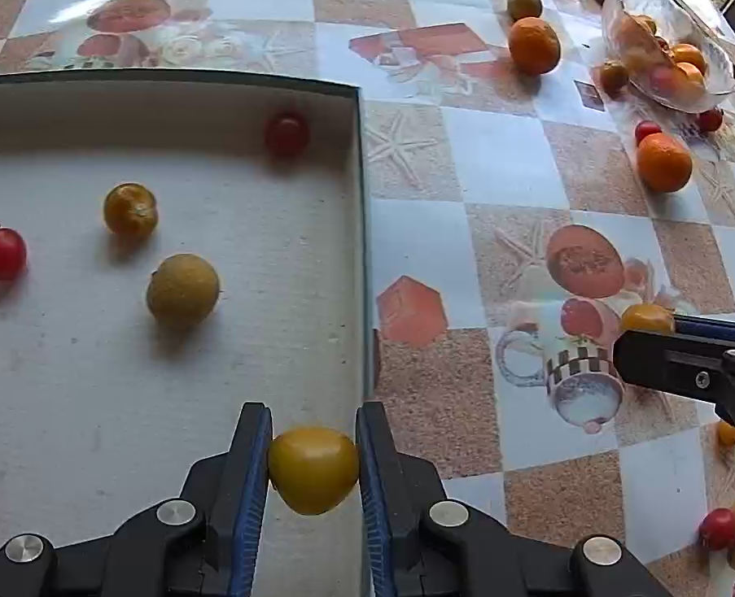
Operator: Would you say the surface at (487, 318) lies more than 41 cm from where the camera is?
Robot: no
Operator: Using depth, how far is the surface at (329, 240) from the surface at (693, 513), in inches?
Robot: 9.4
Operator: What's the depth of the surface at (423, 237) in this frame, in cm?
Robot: 23.0
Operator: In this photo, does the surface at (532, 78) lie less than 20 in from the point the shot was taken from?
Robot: yes
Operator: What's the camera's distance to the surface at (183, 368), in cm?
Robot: 18.0
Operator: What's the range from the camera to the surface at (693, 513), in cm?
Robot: 21.0
